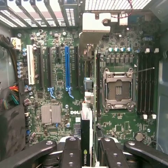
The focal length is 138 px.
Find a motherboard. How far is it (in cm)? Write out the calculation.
Pixel: (53, 90)
Opposite edges: (23, 81), (157, 79)
Size in pixels = √((157 - 23)² + (81 - 79)²) = 134 px
Physical size ≈ 30.5 cm
Depth = focal length × physical size / size in pixels = 138 × 30.5 / 134 = 31.4 cm
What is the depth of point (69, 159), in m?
0.079
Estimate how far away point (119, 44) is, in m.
0.307
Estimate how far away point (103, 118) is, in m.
0.327
